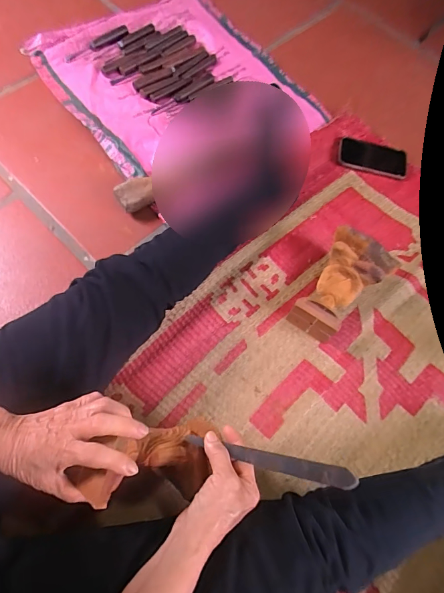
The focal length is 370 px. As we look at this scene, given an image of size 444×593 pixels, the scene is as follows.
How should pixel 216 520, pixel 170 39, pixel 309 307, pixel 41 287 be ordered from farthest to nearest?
pixel 170 39, pixel 41 287, pixel 309 307, pixel 216 520

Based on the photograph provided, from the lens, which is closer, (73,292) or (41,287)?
(73,292)

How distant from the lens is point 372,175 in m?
0.77

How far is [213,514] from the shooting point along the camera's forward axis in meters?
0.37

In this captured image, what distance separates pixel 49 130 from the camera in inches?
29.70

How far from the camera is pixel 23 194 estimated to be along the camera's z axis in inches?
27.67

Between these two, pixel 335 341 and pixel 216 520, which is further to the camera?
pixel 335 341

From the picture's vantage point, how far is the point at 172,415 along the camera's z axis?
57.4 centimetres

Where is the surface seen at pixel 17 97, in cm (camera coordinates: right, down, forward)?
(-44.1, -42.8, 80.0)

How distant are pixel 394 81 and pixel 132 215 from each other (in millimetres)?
677

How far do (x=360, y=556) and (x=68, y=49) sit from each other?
109.2cm

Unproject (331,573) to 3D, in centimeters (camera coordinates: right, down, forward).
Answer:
(11.8, 29.6, 39.8)

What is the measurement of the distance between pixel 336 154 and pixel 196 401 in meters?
0.57

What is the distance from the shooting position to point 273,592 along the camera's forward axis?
0.36 meters

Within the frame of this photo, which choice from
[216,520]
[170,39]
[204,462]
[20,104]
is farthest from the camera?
[170,39]

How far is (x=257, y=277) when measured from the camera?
25.99 inches

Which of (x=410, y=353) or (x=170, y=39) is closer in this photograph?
(x=410, y=353)

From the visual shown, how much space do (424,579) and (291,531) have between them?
255 millimetres

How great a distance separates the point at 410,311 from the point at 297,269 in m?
0.21

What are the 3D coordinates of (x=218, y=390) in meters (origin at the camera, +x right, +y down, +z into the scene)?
(-0.005, 0.151, 0.598)

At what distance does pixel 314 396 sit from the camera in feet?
1.96

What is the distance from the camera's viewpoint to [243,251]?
0.68 meters

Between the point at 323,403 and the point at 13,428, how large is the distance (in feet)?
1.42
